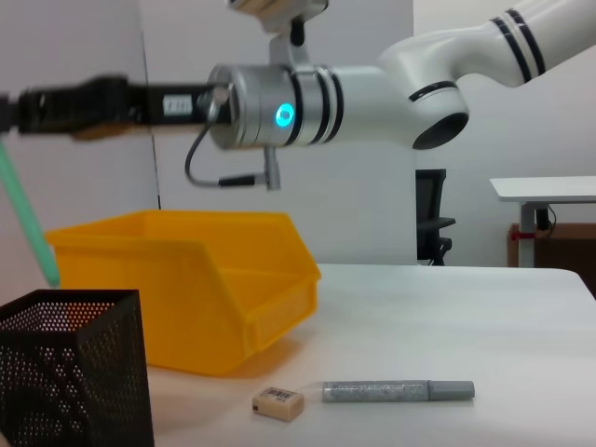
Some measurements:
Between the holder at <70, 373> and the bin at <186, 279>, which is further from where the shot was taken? the bin
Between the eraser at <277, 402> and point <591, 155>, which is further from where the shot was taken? point <591, 155>
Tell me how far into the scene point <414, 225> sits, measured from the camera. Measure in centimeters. approximately 82.0 cm
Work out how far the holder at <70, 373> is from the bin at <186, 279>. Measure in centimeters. approximately 16.6 cm
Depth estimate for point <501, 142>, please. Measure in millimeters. approximately 2545 mm
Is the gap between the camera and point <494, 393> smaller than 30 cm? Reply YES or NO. NO
